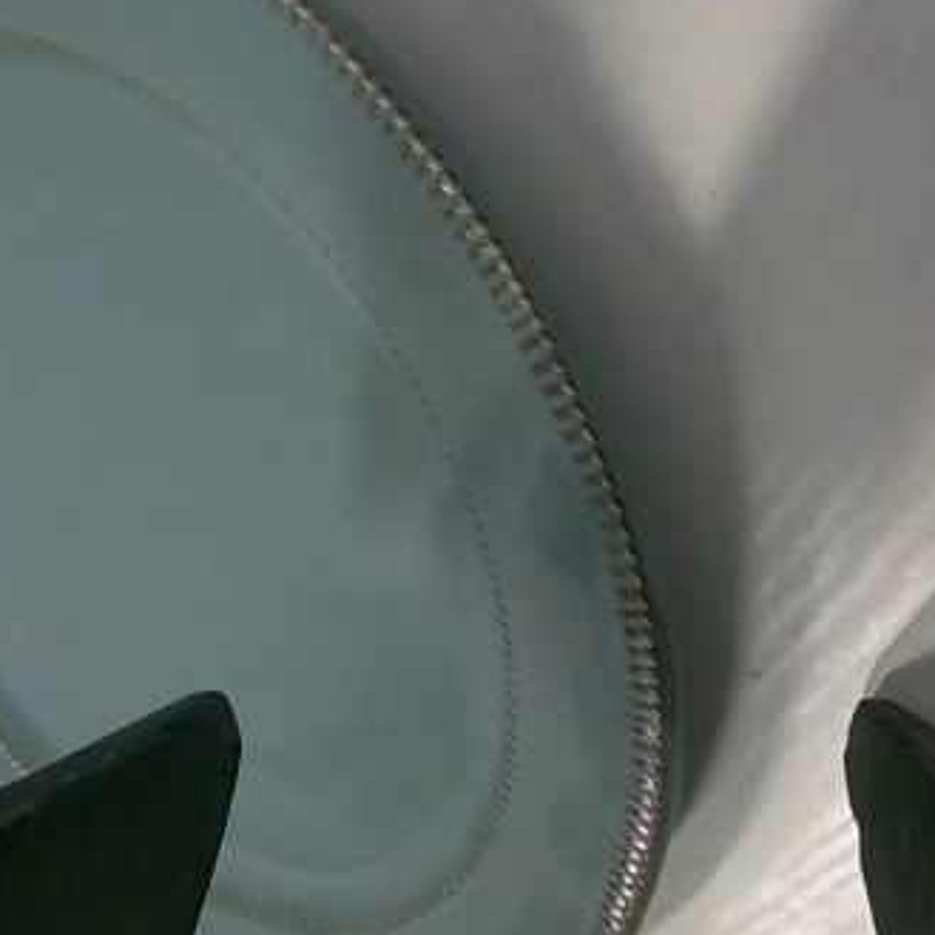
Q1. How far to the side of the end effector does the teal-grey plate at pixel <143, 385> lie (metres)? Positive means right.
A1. -0.065

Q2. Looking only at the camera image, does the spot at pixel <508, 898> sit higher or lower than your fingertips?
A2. Lower

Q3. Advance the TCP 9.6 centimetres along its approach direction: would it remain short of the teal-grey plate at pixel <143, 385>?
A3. No

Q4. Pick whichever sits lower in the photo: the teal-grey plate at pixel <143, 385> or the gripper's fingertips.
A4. The gripper's fingertips

